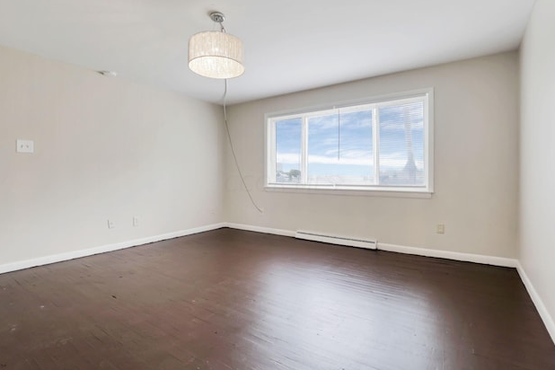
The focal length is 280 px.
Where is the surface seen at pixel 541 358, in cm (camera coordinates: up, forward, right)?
(-95, 150, 144)

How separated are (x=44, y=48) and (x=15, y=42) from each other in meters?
0.22

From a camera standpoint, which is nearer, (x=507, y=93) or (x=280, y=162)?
(x=507, y=93)

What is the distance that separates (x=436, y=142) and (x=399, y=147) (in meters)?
0.45

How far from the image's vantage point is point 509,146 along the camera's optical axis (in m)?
2.92

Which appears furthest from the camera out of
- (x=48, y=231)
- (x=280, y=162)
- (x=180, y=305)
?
(x=280, y=162)

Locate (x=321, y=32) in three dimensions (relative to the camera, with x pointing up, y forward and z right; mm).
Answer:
(1421, 2577, 407)

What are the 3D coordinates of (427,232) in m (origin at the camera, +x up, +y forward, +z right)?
(-0.58, 3.40, 1.85)

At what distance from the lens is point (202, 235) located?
4684mm

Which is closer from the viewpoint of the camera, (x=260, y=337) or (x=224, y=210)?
(x=260, y=337)

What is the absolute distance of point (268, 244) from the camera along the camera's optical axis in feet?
13.3

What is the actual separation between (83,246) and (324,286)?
299cm

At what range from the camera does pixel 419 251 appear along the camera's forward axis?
3446mm

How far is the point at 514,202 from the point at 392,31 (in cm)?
220

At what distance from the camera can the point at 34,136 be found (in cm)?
309

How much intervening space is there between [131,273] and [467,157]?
388 centimetres

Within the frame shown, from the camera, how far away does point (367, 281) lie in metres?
2.63

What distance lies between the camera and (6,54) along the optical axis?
9.46ft

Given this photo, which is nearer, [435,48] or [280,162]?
[435,48]

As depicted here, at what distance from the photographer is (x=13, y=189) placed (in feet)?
9.67

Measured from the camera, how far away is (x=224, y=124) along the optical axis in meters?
5.31

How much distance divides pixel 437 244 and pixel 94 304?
356cm

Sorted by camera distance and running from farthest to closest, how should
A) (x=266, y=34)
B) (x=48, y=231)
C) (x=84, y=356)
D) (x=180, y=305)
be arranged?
(x=48, y=231)
(x=266, y=34)
(x=180, y=305)
(x=84, y=356)
